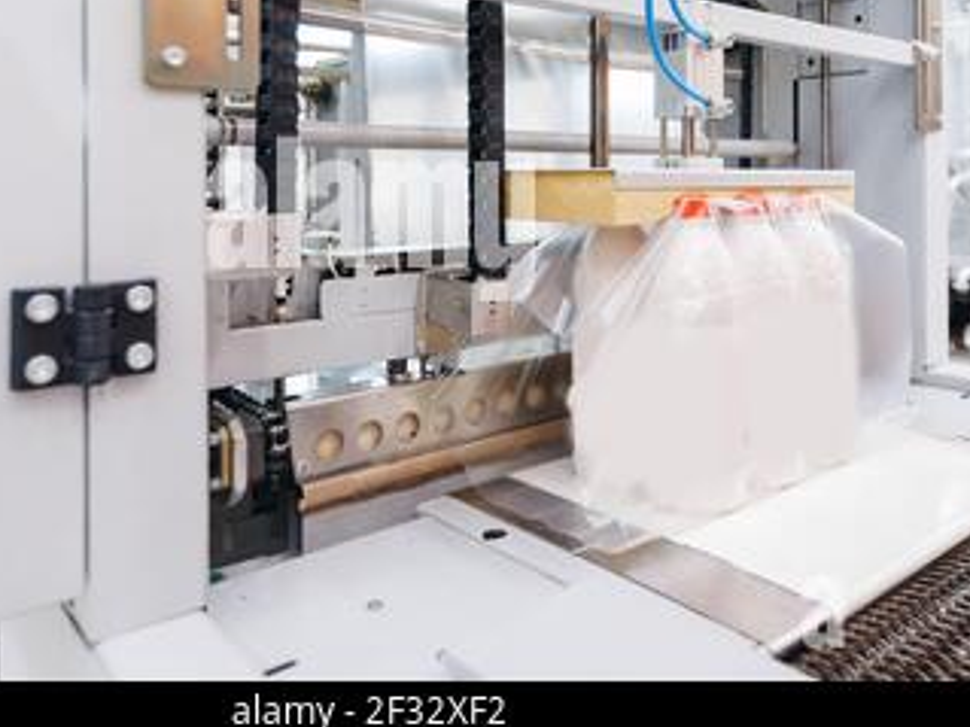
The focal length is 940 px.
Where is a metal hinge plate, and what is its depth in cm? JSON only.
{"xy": [83, 336], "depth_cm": 54.2}
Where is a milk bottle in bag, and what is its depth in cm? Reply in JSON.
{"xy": [664, 378], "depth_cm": 74.1}
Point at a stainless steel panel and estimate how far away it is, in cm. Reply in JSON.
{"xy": [655, 564], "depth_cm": 68.2}
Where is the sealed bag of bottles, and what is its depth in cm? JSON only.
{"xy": [713, 354], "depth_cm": 74.2}
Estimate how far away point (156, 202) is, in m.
0.57
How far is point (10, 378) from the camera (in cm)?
53.6
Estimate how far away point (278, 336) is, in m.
0.72
